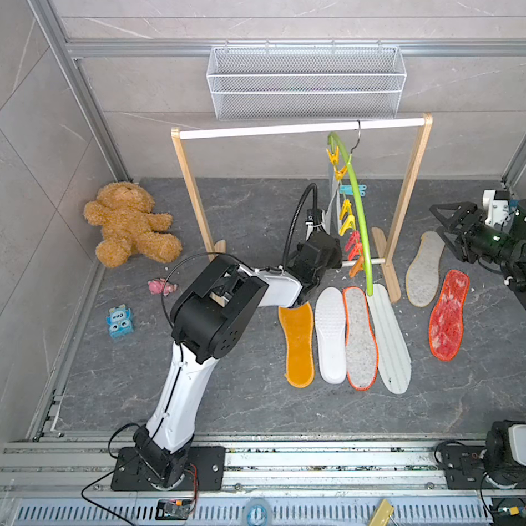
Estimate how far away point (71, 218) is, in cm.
98.0
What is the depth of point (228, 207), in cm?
116.9
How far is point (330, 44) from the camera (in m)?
0.91
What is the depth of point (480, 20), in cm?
90.6
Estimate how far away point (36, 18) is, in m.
0.86
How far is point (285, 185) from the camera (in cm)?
121.9
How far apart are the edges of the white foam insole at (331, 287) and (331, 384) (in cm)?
22.2
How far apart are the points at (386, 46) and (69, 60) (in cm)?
73.0
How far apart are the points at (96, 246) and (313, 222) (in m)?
0.49
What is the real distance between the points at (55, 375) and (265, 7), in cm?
94.1
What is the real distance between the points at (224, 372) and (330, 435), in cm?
25.3
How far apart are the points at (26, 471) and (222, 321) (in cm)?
56.2
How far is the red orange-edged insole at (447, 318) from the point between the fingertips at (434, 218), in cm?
27.2
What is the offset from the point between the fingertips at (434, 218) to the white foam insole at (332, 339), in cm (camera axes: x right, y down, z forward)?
-20.2, 27.3, 8.0
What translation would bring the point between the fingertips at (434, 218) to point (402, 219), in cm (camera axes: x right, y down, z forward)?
-5.2, 0.3, 5.1
